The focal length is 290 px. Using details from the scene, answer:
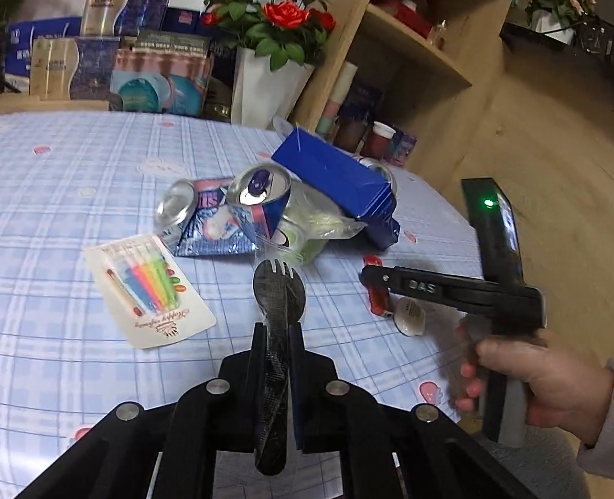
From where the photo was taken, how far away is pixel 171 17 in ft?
1.696

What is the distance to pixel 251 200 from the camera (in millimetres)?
222

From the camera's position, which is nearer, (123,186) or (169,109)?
(123,186)

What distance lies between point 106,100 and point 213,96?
0.294 m

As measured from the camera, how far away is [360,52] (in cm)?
82.0

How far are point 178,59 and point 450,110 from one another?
0.738 meters

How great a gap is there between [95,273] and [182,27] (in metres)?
0.712

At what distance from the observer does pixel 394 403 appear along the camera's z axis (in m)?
0.203

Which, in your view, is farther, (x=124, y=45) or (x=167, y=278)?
(x=124, y=45)

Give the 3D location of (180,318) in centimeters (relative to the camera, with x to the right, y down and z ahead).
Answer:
(-8.7, 4.9, 18.8)

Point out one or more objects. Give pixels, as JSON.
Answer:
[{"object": "bench", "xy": [15, 204]}]

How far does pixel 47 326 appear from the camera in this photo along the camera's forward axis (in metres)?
0.132

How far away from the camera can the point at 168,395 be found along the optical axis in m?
0.144

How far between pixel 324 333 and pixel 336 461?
0.341ft

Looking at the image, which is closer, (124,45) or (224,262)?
(224,262)

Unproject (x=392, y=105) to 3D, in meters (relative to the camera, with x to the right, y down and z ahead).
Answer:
(0.319, -0.516, 0.941)

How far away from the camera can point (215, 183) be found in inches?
10.31

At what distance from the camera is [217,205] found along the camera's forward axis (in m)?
0.244
